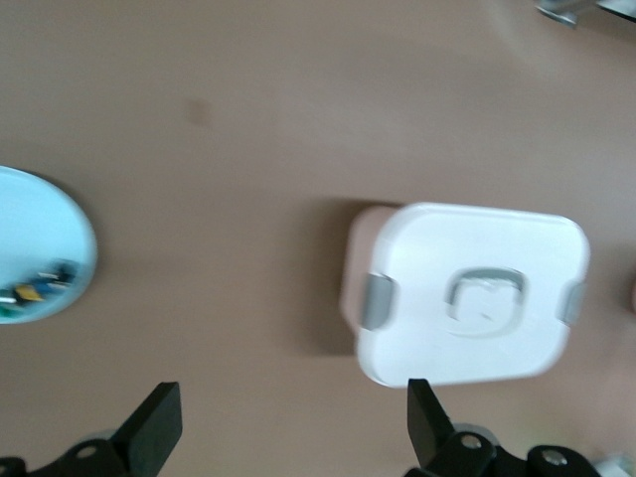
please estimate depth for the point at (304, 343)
604 mm.

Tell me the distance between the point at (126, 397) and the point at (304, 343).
264 mm.

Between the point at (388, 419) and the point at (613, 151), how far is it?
644 mm.

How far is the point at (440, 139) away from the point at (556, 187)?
260 mm.

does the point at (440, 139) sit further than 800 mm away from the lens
No.

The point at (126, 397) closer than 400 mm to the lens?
No.

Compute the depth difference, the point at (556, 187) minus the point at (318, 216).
122 mm.

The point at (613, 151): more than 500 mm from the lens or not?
Yes.

